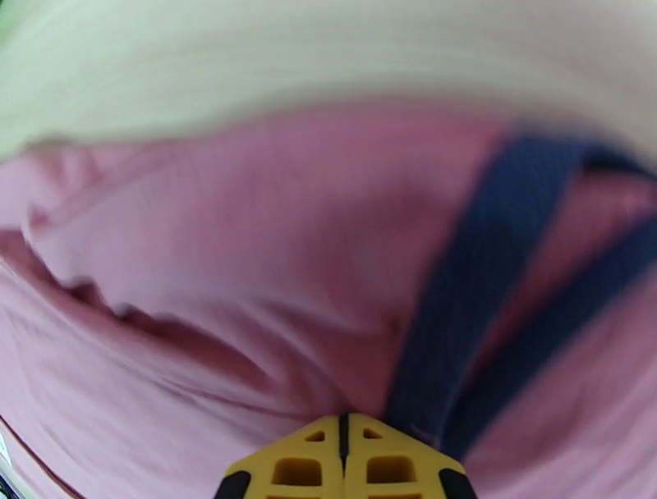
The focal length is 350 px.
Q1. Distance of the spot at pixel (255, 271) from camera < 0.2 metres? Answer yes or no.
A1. yes

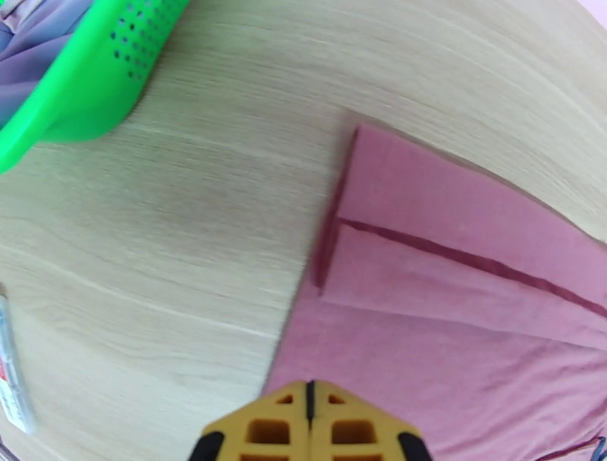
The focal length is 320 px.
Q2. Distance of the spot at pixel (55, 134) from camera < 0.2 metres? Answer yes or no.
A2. yes

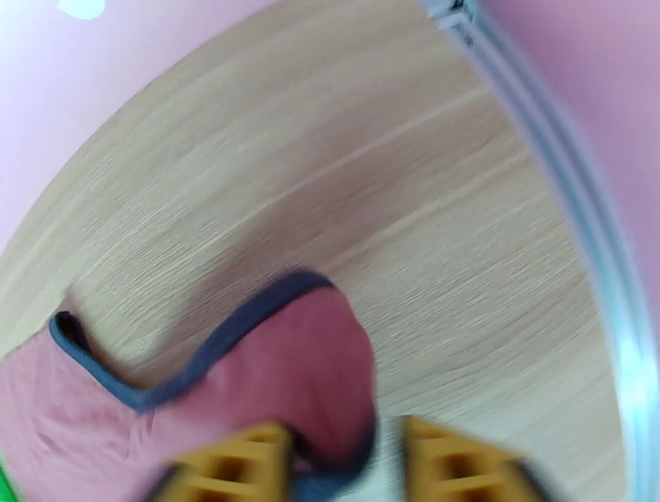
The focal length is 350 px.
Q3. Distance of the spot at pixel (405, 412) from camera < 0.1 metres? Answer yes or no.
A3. no

